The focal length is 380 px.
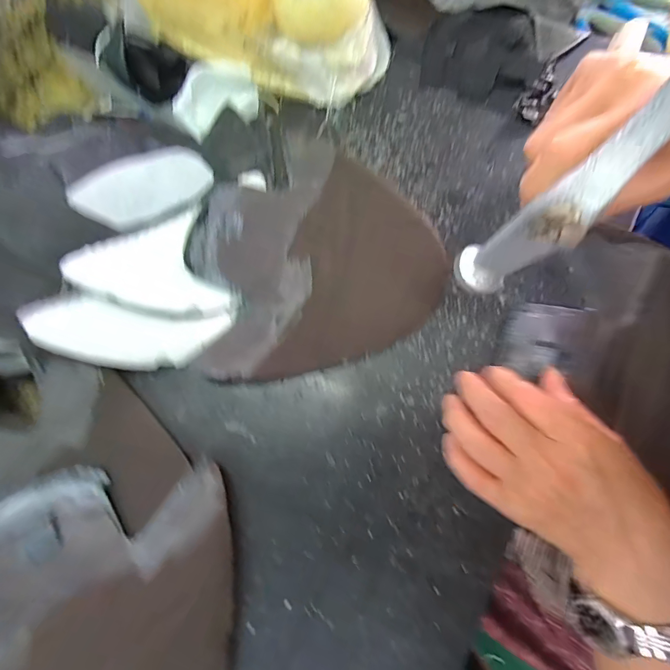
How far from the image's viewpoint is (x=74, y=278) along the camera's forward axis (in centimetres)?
24.8

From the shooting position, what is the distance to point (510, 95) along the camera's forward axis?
1.058 ft

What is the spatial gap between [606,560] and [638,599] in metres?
0.021

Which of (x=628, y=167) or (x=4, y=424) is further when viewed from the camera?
(x=4, y=424)

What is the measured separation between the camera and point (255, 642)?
223 mm

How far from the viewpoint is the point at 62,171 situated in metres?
0.273

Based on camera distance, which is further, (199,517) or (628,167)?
(199,517)

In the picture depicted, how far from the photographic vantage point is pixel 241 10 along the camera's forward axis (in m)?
0.288

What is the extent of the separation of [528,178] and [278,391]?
197mm

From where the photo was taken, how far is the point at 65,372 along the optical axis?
0.876 ft

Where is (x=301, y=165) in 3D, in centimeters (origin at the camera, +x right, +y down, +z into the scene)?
(-2.7, -13.8, 30.7)

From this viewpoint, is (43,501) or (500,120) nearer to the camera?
(43,501)

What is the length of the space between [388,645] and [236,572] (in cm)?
10.0

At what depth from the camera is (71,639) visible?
0.217 meters

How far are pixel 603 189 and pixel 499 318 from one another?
0.129 m

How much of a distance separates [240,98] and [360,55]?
109 mm

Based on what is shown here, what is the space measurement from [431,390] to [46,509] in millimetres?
258

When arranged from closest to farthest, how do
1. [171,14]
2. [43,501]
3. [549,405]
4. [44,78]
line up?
1. [549,405]
2. [43,501]
3. [171,14]
4. [44,78]

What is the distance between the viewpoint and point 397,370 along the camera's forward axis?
26.9cm

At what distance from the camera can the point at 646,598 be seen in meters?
0.191

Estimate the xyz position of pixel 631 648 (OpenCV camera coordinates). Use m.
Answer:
(0.150, 0.159, 0.191)

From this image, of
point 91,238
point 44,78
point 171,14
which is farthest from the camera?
point 44,78

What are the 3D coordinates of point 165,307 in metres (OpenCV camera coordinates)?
(-0.118, -0.019, 0.262)
